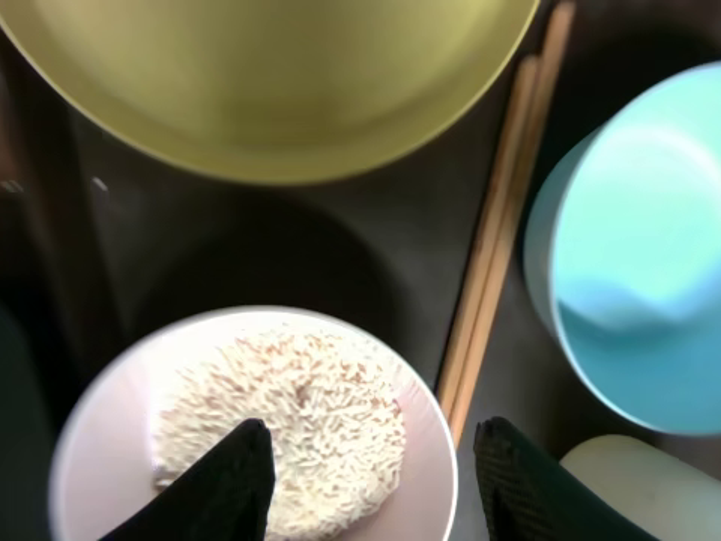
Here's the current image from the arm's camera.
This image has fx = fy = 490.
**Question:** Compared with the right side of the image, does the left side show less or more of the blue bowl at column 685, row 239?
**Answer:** Less.

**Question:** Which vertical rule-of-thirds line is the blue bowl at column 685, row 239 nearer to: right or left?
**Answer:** Right.

